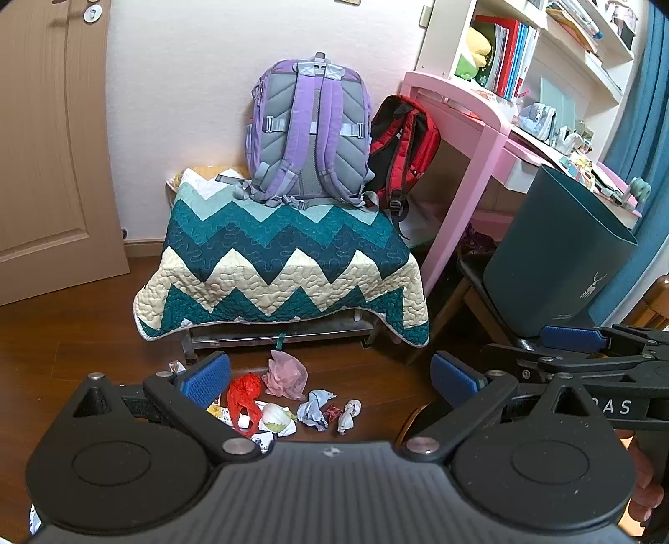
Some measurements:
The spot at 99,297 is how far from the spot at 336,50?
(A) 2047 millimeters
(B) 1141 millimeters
(B) 1141 millimeters
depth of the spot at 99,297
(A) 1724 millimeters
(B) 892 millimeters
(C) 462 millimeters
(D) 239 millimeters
(B) 892 millimeters
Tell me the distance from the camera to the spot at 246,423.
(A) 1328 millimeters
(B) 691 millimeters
(B) 691 millimeters
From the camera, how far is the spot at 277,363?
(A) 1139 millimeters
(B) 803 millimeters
(B) 803 millimeters
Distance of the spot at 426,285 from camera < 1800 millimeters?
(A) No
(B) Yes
(B) Yes
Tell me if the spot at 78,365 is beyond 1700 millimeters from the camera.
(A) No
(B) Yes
(A) No
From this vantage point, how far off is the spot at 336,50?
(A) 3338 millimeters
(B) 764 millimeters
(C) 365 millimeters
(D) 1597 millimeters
(B) 764 millimeters
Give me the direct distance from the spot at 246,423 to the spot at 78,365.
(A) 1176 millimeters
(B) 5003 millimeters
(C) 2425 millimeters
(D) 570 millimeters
(D) 570 millimeters
